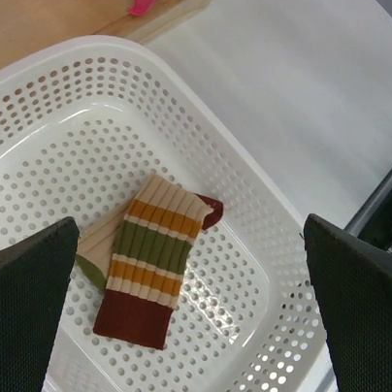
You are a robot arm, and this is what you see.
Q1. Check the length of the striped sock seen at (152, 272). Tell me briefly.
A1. 6.0 inches, roughly.

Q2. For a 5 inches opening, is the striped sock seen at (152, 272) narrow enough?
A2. yes

